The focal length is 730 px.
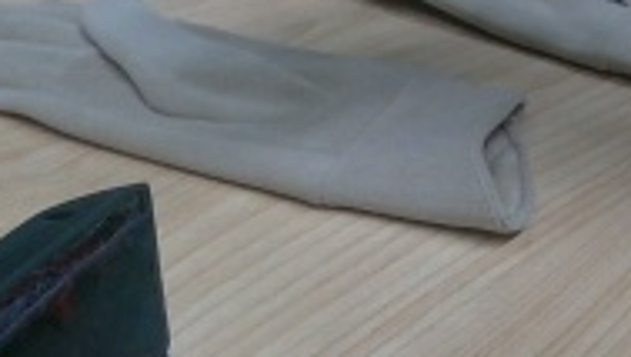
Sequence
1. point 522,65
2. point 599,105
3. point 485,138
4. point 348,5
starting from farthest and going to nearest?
point 348,5, point 522,65, point 599,105, point 485,138

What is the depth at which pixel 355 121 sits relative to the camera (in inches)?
9.95

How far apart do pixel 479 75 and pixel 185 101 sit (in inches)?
4.68

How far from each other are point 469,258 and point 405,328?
3.4 cm

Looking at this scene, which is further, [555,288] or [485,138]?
[485,138]

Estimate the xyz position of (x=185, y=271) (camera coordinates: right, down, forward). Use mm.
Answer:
(-33, 25, 201)

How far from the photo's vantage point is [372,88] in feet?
0.87

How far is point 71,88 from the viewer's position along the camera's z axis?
0.28 m

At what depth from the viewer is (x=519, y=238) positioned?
20.9 cm

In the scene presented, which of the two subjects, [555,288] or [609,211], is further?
[609,211]

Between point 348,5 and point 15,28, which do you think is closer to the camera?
point 15,28

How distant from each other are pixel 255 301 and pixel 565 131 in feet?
0.45

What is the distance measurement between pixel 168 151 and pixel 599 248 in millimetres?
140

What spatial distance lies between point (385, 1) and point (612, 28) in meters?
0.12

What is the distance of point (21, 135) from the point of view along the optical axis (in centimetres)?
26.3

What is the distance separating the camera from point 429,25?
344mm

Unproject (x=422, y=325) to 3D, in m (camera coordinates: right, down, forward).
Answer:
(0.027, 0.037, 0.180)

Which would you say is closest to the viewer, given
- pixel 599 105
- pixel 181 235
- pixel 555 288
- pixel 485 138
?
pixel 555 288

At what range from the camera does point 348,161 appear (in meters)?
0.24

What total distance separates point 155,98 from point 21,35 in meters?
0.07

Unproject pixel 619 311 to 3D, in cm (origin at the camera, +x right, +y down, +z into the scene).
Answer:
(8.0, 3.5, 18.0)

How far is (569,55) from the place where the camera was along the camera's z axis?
30.5 centimetres

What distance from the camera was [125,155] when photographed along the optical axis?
25.3 centimetres
